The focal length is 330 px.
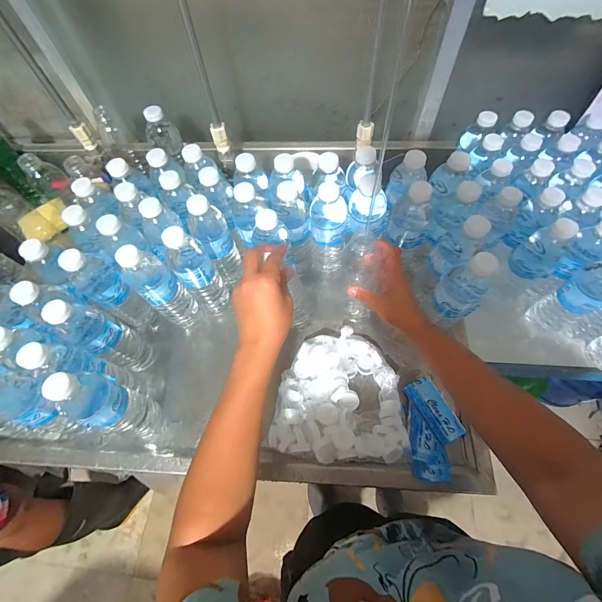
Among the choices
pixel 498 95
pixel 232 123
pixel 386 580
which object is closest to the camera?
pixel 386 580

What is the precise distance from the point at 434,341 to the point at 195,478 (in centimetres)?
33.0

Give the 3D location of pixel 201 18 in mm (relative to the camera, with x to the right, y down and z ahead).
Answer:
(-170, -484, 561)

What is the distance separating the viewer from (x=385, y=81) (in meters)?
0.57

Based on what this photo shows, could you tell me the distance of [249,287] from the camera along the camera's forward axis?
371 millimetres

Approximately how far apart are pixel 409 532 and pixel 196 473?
264mm

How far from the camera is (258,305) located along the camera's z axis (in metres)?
0.37

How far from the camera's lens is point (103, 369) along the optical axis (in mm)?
482

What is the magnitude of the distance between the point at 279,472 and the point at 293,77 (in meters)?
0.72

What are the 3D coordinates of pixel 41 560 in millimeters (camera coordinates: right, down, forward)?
(-919, 919, 1156)

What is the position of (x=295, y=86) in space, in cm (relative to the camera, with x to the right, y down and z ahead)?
(-1.2, -43.1, 65.7)

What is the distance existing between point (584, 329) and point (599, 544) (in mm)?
451

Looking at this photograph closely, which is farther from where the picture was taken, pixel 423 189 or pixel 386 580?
pixel 423 189

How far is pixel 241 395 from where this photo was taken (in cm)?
36.3

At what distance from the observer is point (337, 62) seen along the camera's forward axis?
638mm

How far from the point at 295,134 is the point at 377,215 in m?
0.35

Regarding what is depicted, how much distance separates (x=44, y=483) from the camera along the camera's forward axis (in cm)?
126.4

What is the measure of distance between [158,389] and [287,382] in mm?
232

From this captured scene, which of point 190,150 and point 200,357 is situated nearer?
point 190,150

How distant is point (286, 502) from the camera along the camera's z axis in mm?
1215

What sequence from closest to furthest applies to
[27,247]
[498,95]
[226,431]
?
1. [226,431]
2. [27,247]
3. [498,95]

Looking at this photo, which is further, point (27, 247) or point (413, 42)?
point (413, 42)

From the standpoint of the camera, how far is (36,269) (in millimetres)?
475
